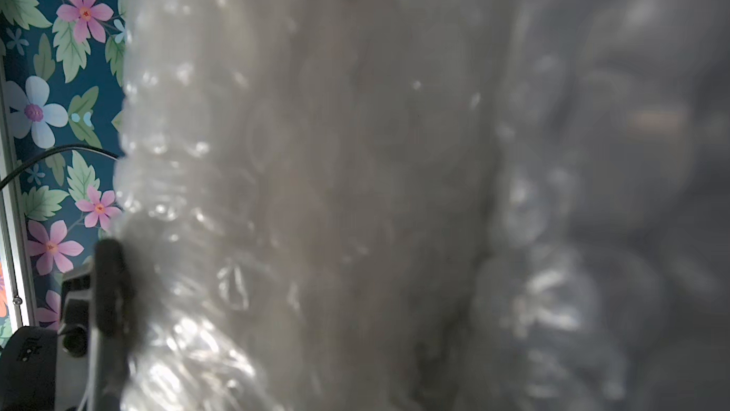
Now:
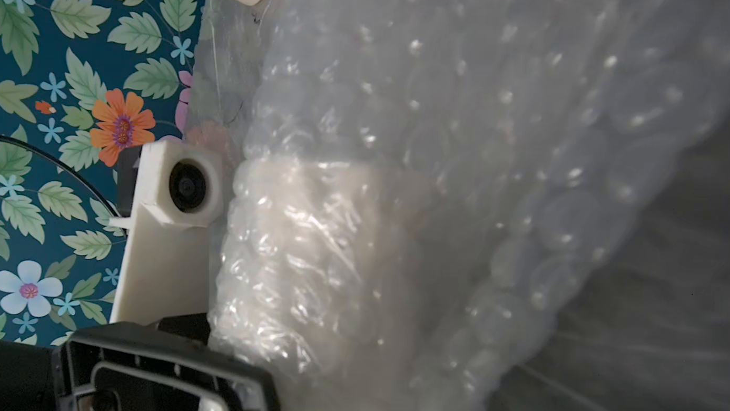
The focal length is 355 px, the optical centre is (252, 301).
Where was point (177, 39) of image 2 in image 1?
hidden
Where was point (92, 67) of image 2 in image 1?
hidden
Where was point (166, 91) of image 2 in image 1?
hidden
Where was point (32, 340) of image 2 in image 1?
hidden
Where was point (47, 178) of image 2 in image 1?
hidden
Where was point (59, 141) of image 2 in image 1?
hidden
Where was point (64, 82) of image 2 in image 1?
hidden
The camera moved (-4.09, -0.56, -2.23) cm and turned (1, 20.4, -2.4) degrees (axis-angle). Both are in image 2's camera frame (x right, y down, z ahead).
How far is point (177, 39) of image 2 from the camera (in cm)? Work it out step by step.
In image 1: hidden, so can't triangulate
Depth ≈ 52.5 cm
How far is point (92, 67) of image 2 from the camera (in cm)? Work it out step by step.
In image 1: hidden, so can't triangulate
Depth ≈ 50.3 cm
